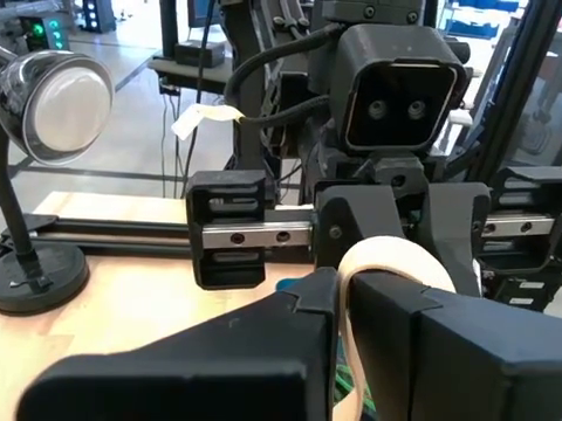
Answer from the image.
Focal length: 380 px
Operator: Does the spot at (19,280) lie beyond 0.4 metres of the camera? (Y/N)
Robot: Y.
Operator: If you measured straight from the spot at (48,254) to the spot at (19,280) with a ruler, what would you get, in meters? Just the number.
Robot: 0.056
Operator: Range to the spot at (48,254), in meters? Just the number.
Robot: 0.581
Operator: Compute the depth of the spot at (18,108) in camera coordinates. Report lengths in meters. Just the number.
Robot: 0.380
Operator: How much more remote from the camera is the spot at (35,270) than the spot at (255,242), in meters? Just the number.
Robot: 0.378
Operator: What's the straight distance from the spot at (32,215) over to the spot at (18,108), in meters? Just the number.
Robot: 0.343
